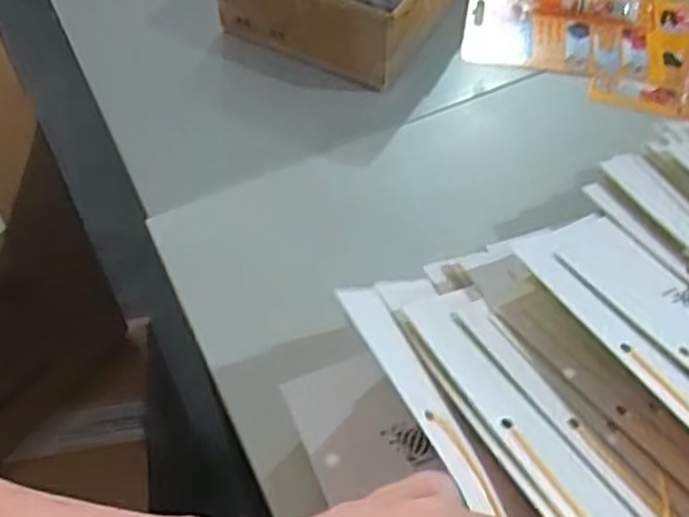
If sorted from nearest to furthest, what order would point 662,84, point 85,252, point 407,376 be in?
point 407,376 < point 662,84 < point 85,252

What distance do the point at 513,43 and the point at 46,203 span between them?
1.485 feet

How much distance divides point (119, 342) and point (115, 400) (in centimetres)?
6.9

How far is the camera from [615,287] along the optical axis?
0.387 meters

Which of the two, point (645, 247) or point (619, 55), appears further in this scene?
point (619, 55)

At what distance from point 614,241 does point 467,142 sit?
15.8 cm

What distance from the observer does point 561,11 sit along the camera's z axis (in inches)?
24.19

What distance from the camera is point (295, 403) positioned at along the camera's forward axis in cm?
40.3

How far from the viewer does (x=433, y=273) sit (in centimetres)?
42.4

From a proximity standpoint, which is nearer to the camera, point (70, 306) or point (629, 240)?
point (629, 240)

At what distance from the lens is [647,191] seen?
0.438 meters

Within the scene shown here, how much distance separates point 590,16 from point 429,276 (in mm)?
319

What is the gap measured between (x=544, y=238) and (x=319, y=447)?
16.1cm

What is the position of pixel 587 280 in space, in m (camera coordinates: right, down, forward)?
(0.124, 0.011, 0.386)

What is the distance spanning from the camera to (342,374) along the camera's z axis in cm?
41.1

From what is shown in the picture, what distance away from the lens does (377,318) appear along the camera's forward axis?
381 millimetres

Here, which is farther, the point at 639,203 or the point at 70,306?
the point at 70,306

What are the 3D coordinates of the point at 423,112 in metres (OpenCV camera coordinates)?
(0.059, -0.109, 0.559)

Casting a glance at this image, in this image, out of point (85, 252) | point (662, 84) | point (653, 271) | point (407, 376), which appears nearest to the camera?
point (407, 376)

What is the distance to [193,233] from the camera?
1.627ft

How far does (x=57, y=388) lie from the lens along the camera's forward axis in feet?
2.725

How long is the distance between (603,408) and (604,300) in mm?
53

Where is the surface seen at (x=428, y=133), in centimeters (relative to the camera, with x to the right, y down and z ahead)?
(6.1, -9.1, 54.5)
